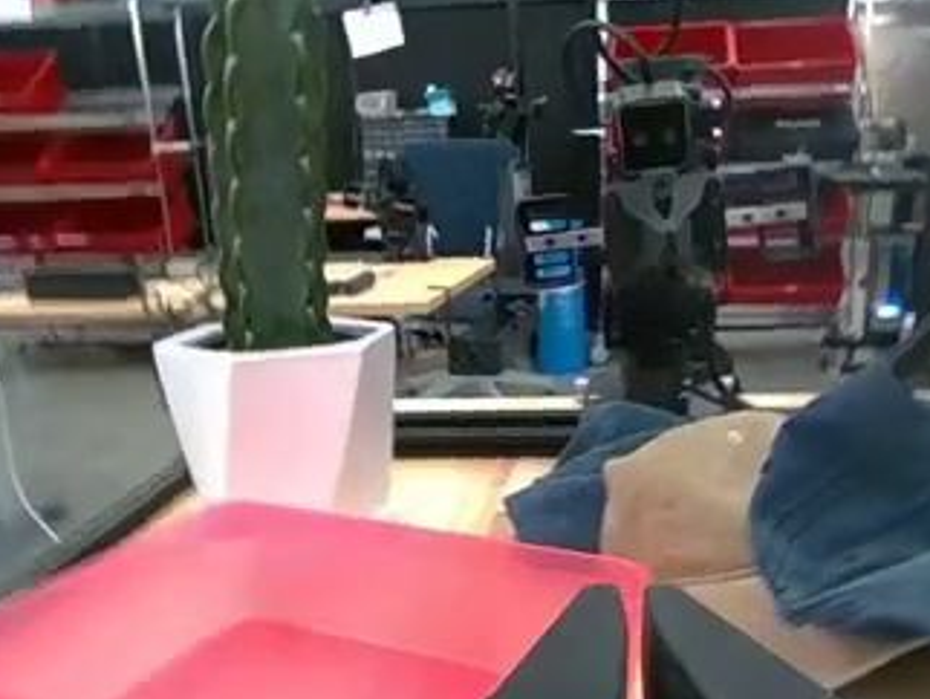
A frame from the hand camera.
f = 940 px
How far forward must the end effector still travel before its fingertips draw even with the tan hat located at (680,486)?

37.9 cm

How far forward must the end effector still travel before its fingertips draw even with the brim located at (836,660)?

25.4 cm

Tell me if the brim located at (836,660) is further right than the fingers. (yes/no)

Yes

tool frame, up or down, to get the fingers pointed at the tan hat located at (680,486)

Down

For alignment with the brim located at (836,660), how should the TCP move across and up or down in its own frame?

Right 11.2 cm, down 15.8 cm

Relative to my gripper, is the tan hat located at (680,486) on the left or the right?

Right

